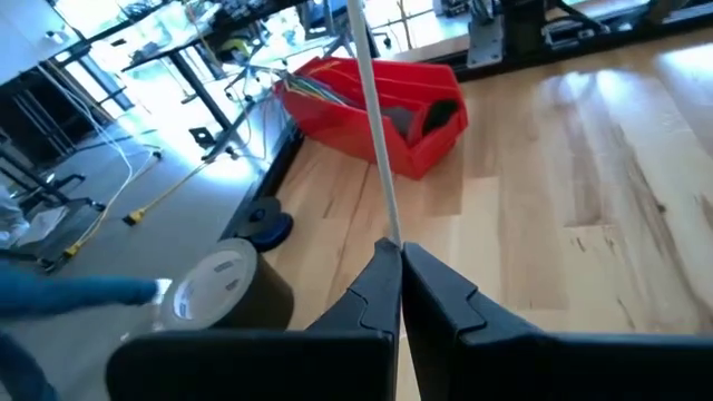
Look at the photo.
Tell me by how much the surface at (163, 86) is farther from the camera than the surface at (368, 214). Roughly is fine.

About 321 cm.

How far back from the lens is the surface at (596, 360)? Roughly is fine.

About 3 cm.

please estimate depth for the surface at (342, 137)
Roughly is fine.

About 43 cm.

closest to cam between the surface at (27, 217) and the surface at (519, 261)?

The surface at (519, 261).

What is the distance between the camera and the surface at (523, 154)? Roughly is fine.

About 36 cm.

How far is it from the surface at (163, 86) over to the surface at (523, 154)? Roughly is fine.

About 404 cm.

